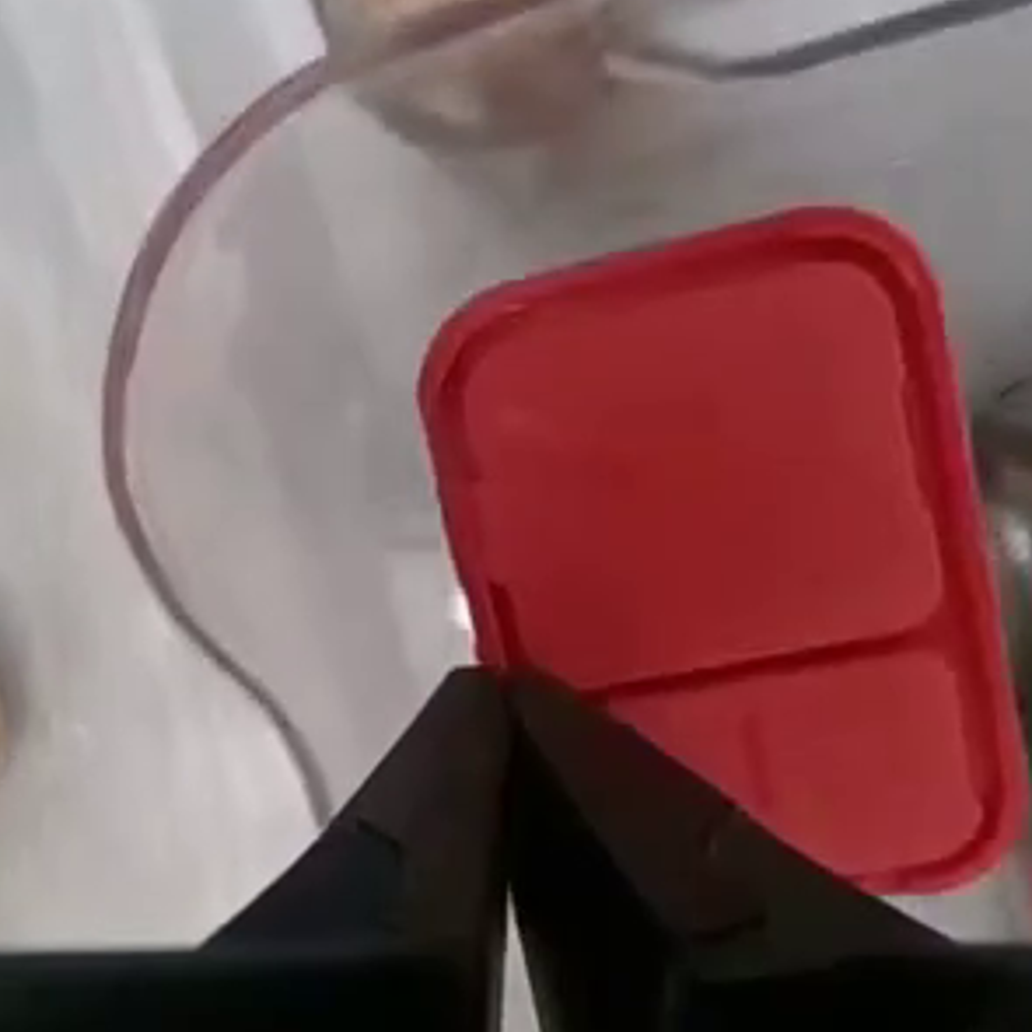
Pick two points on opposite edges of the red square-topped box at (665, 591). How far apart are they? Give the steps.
True size ≈ 4.6 cm
Endpoints: (476, 631), (980, 527)
Size in the image = √((980 − 476)² + (631 − 527)²) = 515 px
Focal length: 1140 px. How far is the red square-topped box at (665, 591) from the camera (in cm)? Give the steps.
Depth = focal length × true size ÷ size in the image = 1140 × 4.6 ÷ 515 = 10.2 cm
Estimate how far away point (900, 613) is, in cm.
10.3
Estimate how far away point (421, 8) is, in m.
0.13
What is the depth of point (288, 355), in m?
0.20
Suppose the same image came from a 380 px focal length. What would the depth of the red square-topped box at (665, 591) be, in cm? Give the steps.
Depth = focal length × true size ÷ size in the image = 380 × 4.6 ÷ 515 = 3.4 cm
